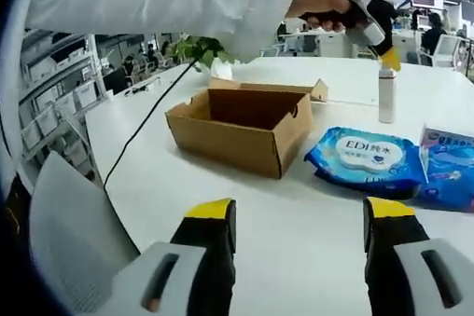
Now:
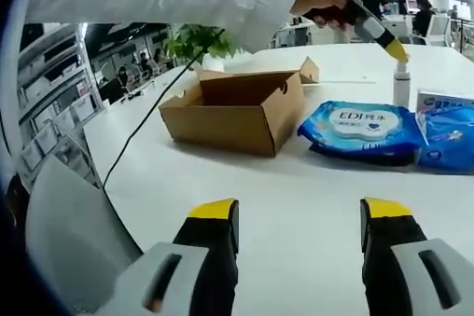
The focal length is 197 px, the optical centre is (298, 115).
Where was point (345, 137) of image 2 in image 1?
[350, 167]
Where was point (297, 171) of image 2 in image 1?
[301, 196]
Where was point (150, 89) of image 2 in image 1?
[155, 85]
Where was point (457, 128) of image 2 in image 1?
[457, 168]
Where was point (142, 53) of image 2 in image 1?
[149, 44]
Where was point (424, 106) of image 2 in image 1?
[428, 141]
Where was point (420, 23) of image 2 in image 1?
[429, 42]
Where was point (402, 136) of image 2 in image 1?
[404, 171]
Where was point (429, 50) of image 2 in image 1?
[437, 74]
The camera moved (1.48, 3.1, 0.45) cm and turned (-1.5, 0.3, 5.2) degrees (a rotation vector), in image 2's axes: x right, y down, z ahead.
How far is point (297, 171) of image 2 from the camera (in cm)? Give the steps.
Same point in image 1: (301, 196)
Lens distortion: too large to triangulate
Estimated depth ~ 27.0 cm
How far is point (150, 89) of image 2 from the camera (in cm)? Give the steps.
Same point in image 1: (155, 85)
Lens distortion: too large to triangulate
Estimated depth ~ 103.8 cm
